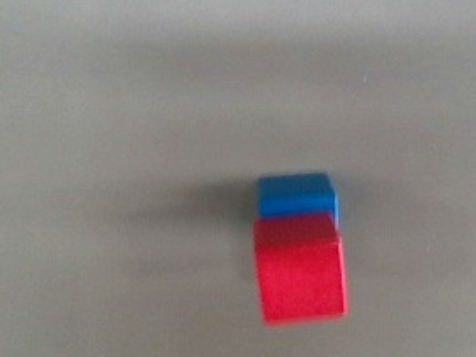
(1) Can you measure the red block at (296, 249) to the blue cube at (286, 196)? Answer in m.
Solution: 0.055m
